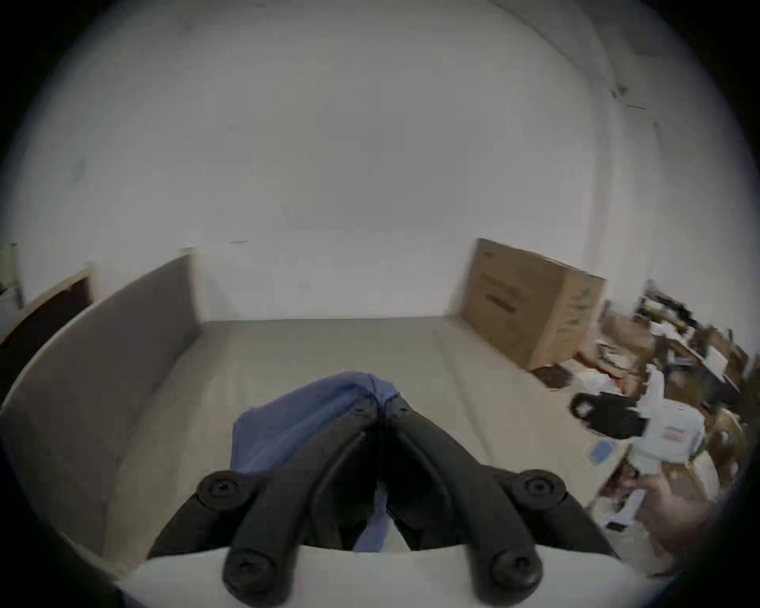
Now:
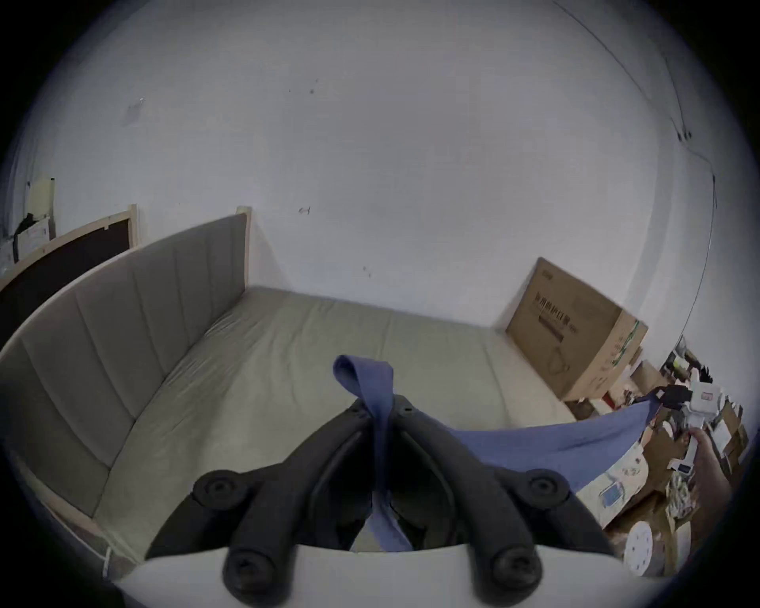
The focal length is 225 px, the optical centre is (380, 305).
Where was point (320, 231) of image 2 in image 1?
[258, 258]
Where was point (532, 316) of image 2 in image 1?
[480, 296]
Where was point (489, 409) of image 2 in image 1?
[448, 392]
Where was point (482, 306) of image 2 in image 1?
[429, 297]
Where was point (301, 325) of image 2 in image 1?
[255, 350]
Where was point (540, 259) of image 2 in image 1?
[480, 239]
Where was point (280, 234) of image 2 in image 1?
[221, 267]
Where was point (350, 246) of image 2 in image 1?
[288, 266]
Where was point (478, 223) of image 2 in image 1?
[406, 219]
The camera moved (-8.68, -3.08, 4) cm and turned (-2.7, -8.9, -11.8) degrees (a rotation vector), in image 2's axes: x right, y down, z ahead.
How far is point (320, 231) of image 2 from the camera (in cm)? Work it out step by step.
In image 1: (258, 258)
Lens distortion: too large to triangulate
Depth by eye ≈ 94.0 cm
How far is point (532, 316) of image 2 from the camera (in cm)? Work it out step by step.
In image 1: (480, 296)
Lens distortion: too large to triangulate
Depth by eye ≈ 108.0 cm
